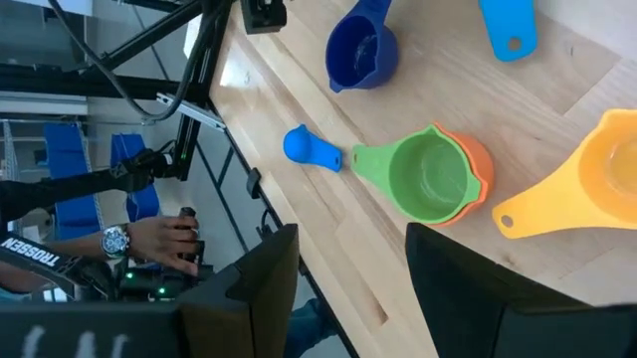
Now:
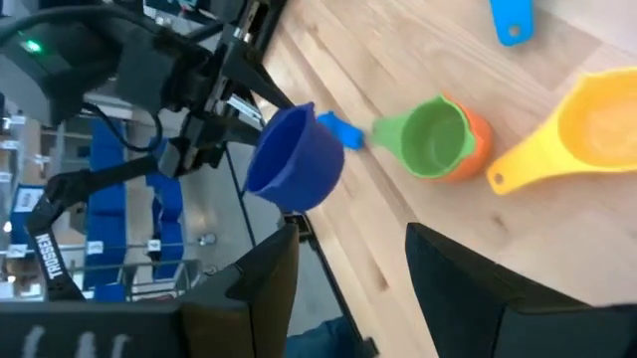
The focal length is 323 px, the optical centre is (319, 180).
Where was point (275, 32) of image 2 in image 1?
[227, 29]
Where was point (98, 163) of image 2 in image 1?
[57, 170]
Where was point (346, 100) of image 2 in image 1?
[319, 113]
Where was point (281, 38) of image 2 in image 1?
[234, 36]
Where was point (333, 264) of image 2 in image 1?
[326, 290]
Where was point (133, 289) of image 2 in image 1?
hidden
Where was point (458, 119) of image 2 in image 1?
[452, 147]
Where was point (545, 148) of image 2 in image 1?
[565, 196]
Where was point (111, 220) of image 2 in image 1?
[84, 230]
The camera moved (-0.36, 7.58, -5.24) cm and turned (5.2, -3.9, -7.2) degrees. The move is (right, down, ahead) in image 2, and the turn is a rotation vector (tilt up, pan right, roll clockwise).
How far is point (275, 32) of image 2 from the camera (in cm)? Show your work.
Same point in image 1: (227, 29)
Lens distortion: small
Without the rotation = (227, 29) rotated by (-5.2, 3.9, 7.2) degrees = (270, 57)
Disparity in y = 57 - 32 = 25 px
Pixels from centre = 57 - 180 = -123 px
Depth = (focal length * move down - pixels from centre * move ahead) / disparity = (323 * 7.58 - (-123) * (-5.24)) / 25 = (2448.34 - 644.52) / 25 = 1803.82 / 25 = 72.2 cm
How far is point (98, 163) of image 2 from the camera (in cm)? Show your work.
Same point in image 1: (57, 170)
Lens distortion: small
Without the rotation = (57, 170) rotated by (-5.2, 3.9, 7.2) degrees = (94, 169)
Disparity in y = 169 - 163 = 6 px, too small to triangulate
Depth by eye ~ 329.4 cm
